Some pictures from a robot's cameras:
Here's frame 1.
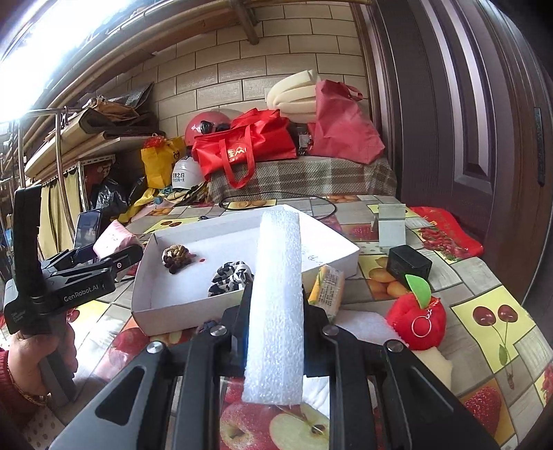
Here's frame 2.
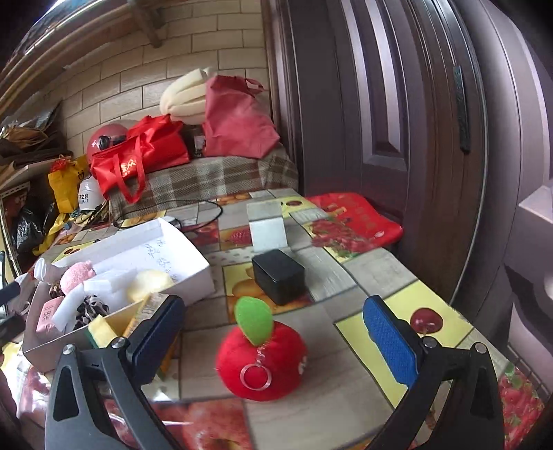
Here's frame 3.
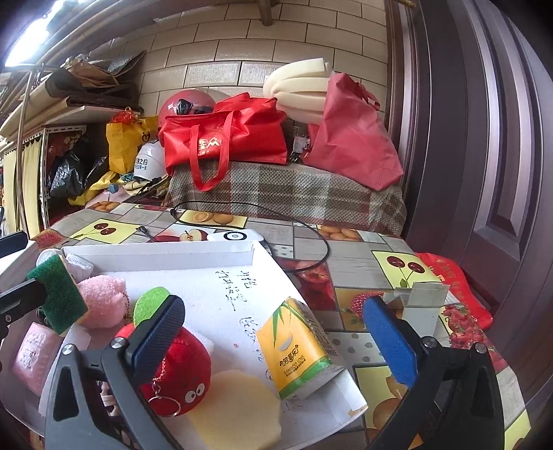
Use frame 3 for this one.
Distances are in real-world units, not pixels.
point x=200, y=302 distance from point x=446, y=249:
0.689 m
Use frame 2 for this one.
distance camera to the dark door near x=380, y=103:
0.463 m
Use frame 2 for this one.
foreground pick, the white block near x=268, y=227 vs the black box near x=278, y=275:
The black box
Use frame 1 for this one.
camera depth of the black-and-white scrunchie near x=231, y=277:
0.233 m
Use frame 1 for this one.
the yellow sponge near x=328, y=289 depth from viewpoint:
0.180 m
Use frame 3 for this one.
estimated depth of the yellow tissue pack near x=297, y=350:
0.126 m
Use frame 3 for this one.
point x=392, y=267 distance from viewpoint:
0.323 m
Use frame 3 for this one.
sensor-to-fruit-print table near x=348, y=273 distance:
0.303 m
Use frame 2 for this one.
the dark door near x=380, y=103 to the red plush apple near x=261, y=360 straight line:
0.642 m
